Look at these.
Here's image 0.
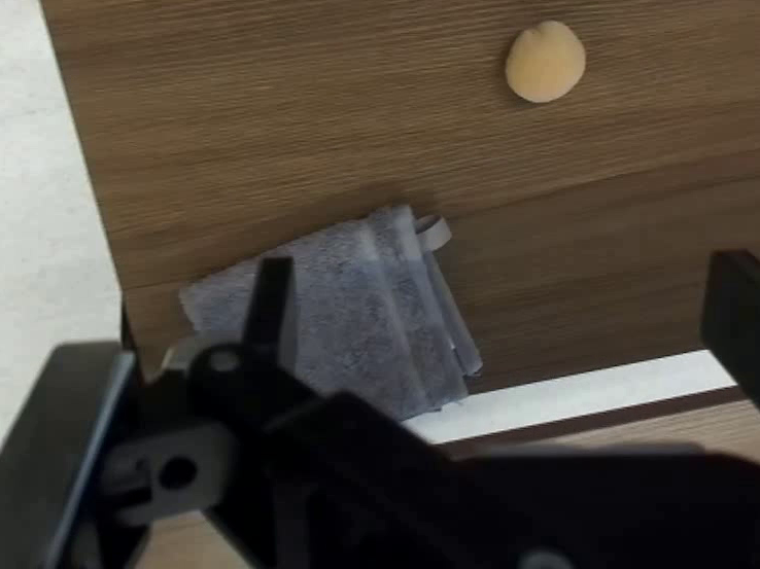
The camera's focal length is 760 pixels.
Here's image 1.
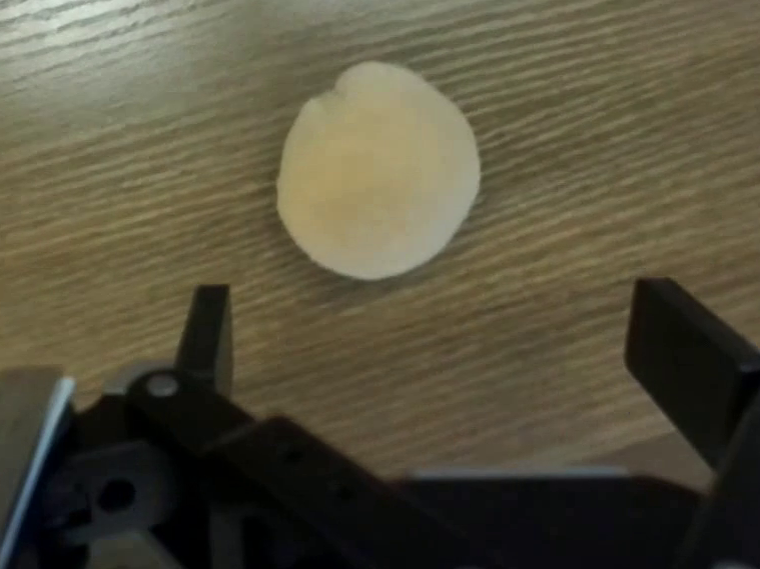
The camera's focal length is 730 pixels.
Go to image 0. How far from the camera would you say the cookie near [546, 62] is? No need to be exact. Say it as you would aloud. Five hundred nineteen millimetres
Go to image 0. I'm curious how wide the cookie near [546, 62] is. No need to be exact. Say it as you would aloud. Fifty-six millimetres
